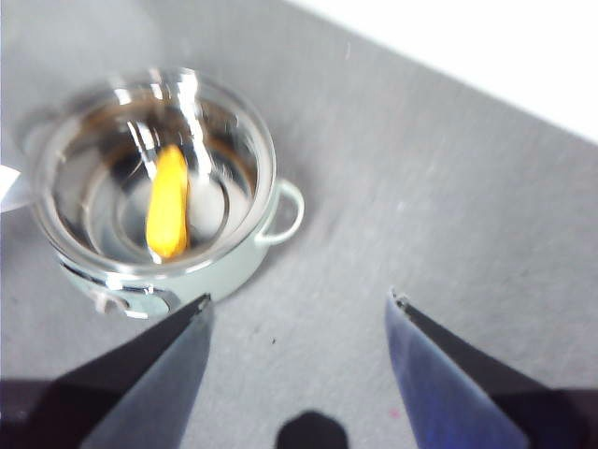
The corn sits 378 mm from the gripper's fingertips.
